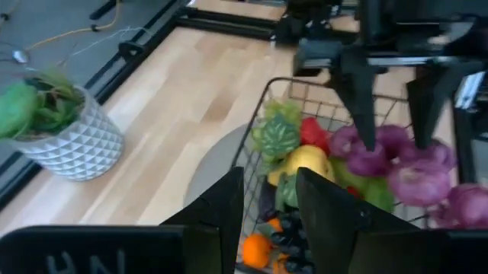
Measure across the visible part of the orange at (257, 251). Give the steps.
Actual span ≈ 3.9 cm
Edge pixels: (242, 251), (271, 251)
Span in pixels = 271 - 242 = 29 px
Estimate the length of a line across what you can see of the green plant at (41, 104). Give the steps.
Actual span ≈ 10.2 cm
Edge pixels: (41, 71), (41, 138)
Span in pixels = 138 - 71 = 67 px
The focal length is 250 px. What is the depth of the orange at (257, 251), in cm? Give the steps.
Depth = focal length · actual span / span in pixels = 250 · 3.9 / 29 = 33.6 cm
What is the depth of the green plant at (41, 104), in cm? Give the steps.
Depth = focal length · actual span / span in pixels = 250 · 10.2 / 67 = 38.1 cm
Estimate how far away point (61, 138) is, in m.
0.368
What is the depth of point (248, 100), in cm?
56.2
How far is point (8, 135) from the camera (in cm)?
35.0
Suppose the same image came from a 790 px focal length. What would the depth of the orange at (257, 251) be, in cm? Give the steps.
Depth = focal length · actual span / span in pixels = 790 · 3.9 / 29 = 106.2 cm
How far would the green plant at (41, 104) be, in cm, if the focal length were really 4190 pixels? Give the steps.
Depth = focal length · actual span / span in pixels = 4190 · 10.2 / 67 = 637.9 cm
